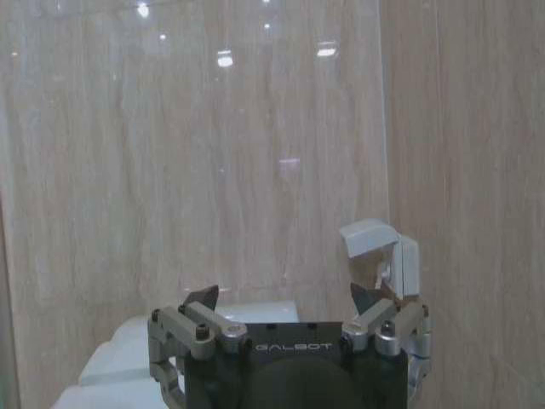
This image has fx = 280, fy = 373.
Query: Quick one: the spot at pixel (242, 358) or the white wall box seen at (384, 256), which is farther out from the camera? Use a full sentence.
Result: The farther one is the white wall box seen at (384, 256).
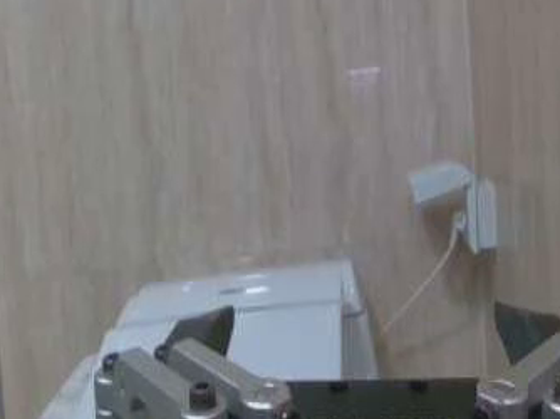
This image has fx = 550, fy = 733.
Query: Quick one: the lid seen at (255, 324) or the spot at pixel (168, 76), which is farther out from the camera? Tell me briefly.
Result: The farther one is the spot at pixel (168, 76).
